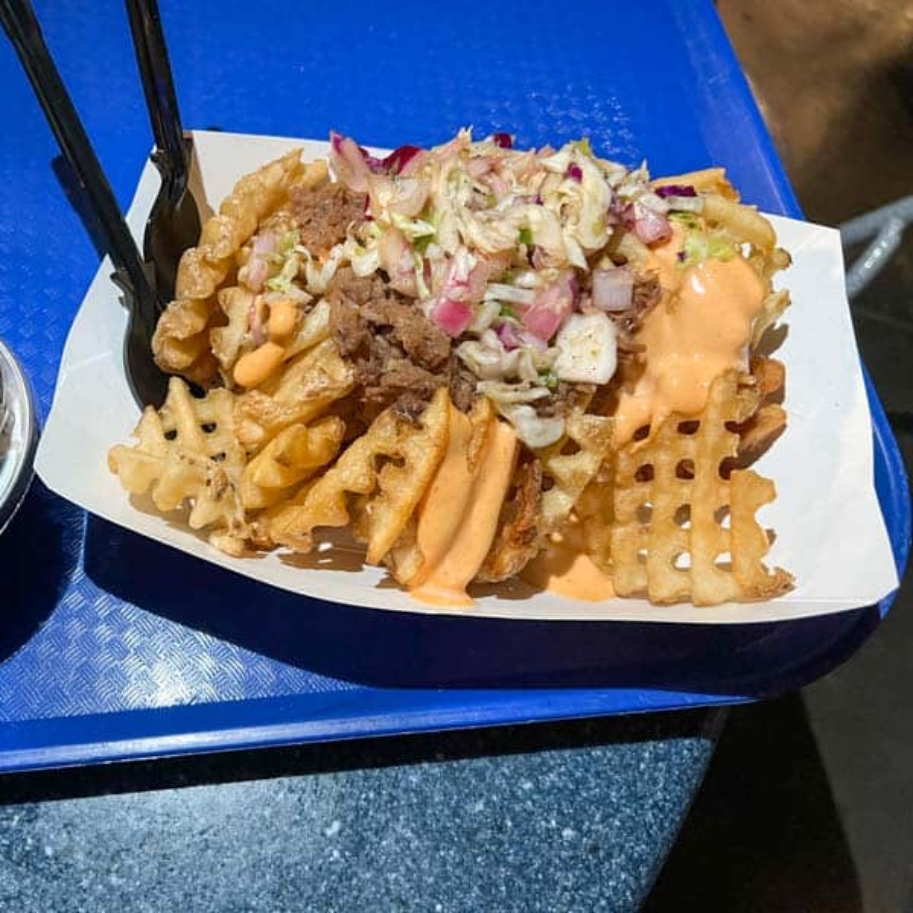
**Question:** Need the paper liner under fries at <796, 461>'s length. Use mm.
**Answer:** Roughly 206 mm at its longest.

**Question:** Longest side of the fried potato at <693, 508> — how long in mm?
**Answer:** I'd put the fried potato at <693, 508> at 53 mm.

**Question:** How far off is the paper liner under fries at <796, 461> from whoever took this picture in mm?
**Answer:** It's 356 mm away.

